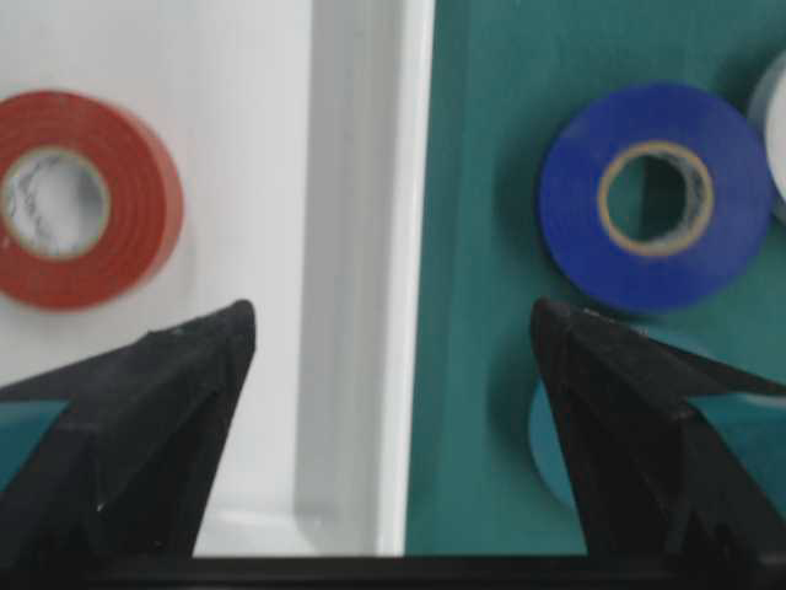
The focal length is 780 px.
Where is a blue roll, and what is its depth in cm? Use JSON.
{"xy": [683, 125], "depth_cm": 25.2}
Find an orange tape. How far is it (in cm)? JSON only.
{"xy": [135, 165], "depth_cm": 25.5}
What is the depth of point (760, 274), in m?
0.28
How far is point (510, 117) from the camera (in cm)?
27.1
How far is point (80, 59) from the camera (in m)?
0.27
